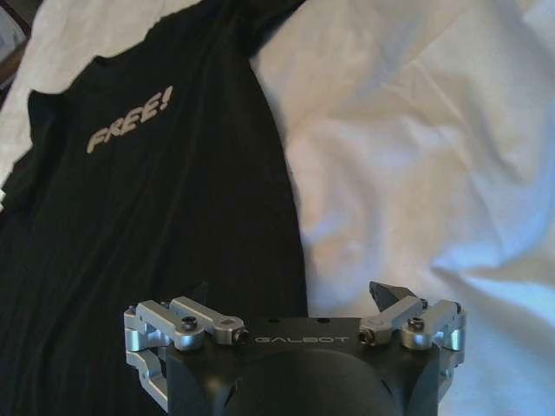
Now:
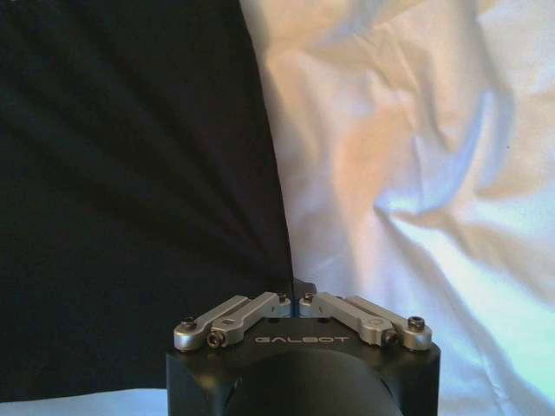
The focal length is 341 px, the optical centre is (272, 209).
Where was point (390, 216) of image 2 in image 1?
[462, 275]
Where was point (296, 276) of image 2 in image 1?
hidden
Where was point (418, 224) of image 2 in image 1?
[504, 279]
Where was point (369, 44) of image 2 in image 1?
[399, 88]
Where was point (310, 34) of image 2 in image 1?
[336, 97]
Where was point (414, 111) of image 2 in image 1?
[464, 146]
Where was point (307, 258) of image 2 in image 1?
hidden
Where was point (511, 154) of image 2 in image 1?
out of view
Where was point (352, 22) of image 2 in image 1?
[377, 73]
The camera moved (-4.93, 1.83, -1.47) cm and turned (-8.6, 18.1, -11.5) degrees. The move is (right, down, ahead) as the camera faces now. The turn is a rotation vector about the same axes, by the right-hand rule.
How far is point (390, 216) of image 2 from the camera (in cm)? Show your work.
Match in image 1: (462, 275)
Lens distortion: small
With the camera's turn undone = (462, 275) rotated by (8.6, -18.1, 11.5) degrees = (327, 241)
Shift in x = 327 - 390 = -63 px
Pixels from centre = 327 - 272 = 55 px
Depth = (focal length * move right - pixels from centre * move ahead) / shift = (341 * (-4.93) - 55 * (-1.47)) / (-63) = (-1681.13 - (-80.85)) / (-63) = -1600.28 / (-63) = 25.4 cm
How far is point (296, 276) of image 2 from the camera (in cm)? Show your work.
Match in image 1: hidden, so can't triangulate
Estimated depth: about 26.5 cm
